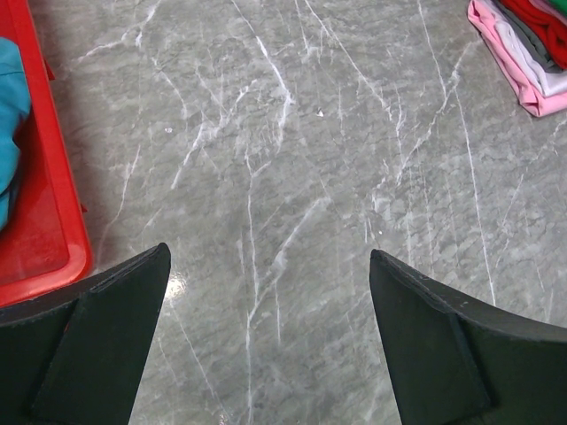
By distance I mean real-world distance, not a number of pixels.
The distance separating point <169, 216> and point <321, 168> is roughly 174 mm.
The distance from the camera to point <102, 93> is 361 mm.
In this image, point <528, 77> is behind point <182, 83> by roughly 108 mm.
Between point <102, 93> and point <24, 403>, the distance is 362 mm.
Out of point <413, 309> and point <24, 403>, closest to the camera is point <24, 403>.
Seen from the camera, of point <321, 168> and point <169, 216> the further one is point <321, 168>.
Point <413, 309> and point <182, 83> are 368 mm apart.
